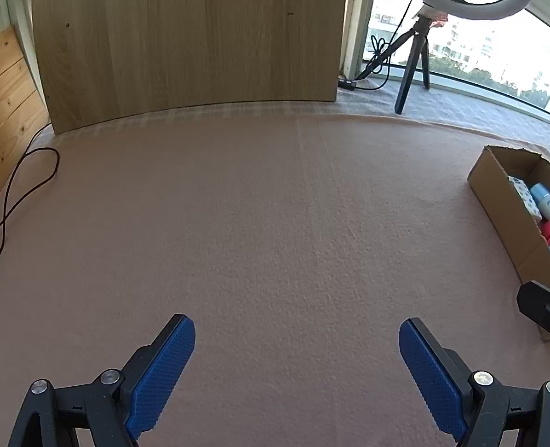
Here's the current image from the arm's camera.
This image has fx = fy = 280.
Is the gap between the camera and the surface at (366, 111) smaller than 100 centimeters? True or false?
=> True
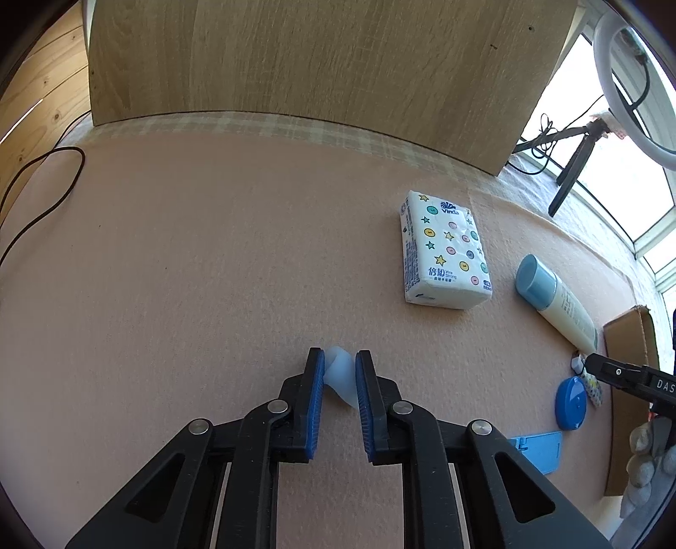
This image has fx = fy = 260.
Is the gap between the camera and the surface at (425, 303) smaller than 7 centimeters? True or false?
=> False
